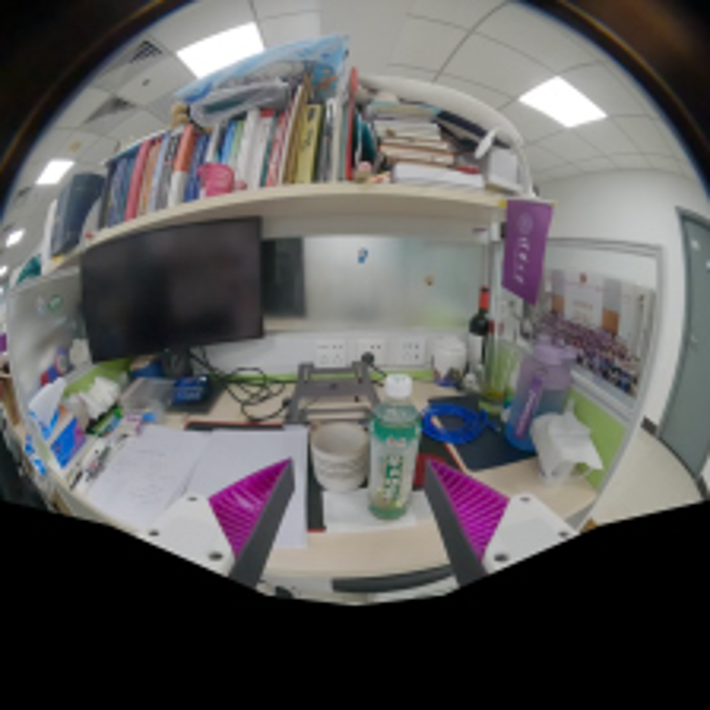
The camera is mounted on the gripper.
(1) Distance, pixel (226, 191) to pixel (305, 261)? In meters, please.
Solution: Roughly 0.320 meters.
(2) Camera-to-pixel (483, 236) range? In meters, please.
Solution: Roughly 0.699 meters.
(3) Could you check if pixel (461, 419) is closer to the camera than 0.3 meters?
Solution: No.
